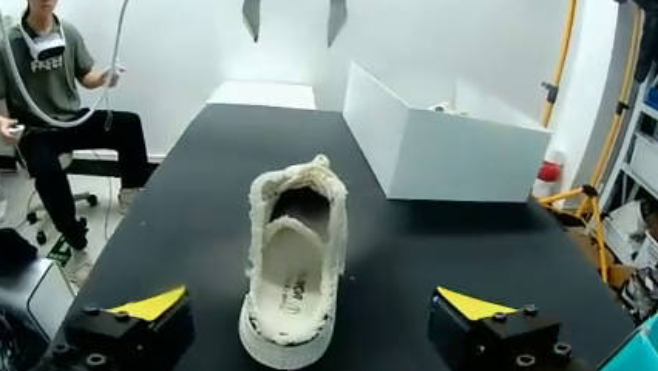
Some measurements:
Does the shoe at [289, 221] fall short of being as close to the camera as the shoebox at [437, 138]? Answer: No
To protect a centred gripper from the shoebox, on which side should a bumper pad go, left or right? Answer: Right
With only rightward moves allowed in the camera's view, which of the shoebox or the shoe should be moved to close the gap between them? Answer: The shoe
